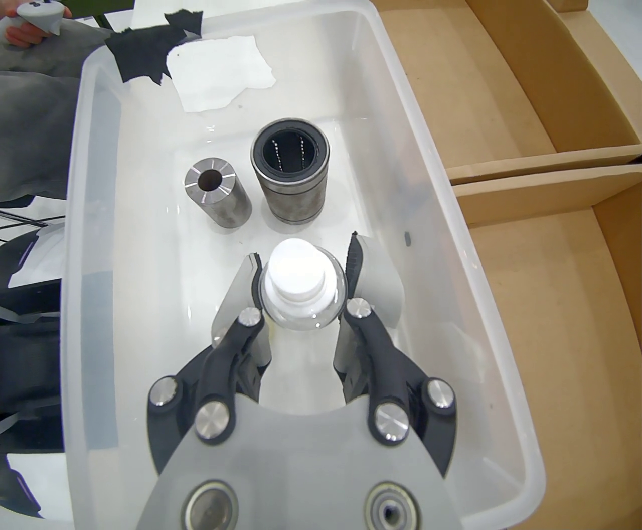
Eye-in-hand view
Is the white cap located at (296, 280) at a shallower depth than the black-lined steel bearing sleeve located at (292, 176)? True or false?
=> True
What's the depth of the spot at pixel (536, 58) in this frame? Reply in plain English.
=> Approximately 8.9 in.
Depth estimate for the smaller steel bushing located at (216, 198), please. Reply in plain English.
=> I'd say 6.7 in.
camera to the spot at pixel (474, 148) longer than camera to the spot at pixel (191, 176)? True or false?
=> True
